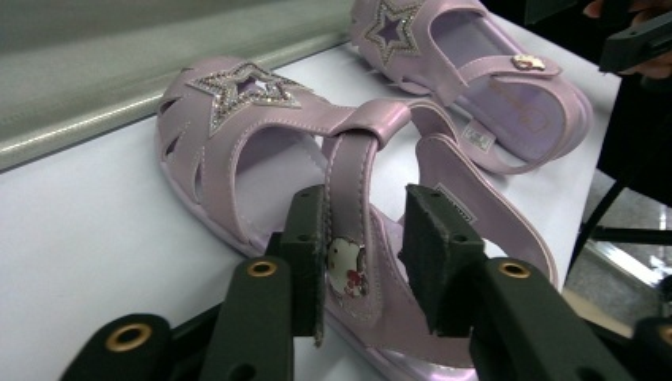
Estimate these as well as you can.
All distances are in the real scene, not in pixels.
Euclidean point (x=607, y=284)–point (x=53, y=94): 59.5 inches.
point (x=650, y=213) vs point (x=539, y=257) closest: Point (x=539, y=257).
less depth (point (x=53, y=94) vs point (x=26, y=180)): Point (x=26, y=180).
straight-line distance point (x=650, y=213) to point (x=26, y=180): 76.9 inches.
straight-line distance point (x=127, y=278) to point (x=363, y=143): 3.8 inches.
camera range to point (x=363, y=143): 3.3 inches.
